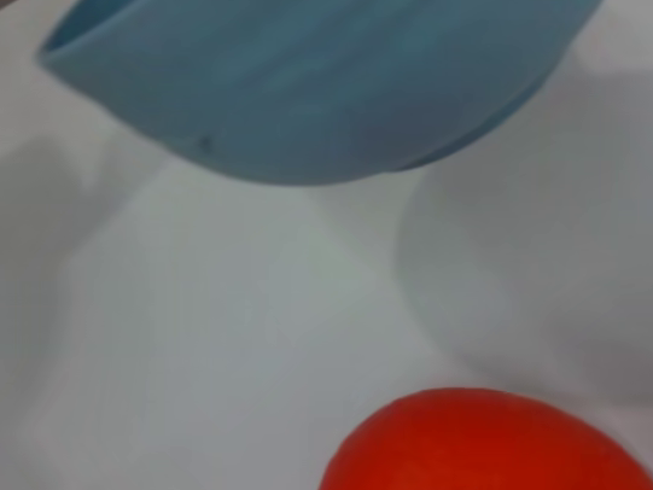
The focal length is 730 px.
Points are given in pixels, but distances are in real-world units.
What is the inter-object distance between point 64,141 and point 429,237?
0.224 m

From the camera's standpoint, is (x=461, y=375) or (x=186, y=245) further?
(x=186, y=245)

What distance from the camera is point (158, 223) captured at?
0.320m

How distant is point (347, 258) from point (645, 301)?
0.101m

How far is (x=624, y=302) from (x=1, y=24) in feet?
1.529

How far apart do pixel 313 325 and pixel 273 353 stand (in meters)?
0.017

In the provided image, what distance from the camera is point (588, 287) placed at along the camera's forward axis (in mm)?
227

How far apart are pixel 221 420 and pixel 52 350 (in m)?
0.091

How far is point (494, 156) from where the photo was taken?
27.6 cm

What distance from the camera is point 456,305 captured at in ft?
0.785

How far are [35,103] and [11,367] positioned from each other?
0.629 ft

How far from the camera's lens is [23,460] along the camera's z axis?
10.32 inches

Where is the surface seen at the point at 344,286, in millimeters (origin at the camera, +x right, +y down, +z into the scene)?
(6, 15, 261)

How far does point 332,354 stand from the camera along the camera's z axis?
24.4 cm

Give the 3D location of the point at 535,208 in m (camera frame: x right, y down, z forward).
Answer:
(0.072, -0.013, 0.254)

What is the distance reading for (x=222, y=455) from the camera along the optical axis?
234 millimetres

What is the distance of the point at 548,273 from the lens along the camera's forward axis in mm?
235

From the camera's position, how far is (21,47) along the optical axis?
0.483 meters

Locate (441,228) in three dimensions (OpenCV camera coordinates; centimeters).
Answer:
(4.1, -0.6, 26.3)
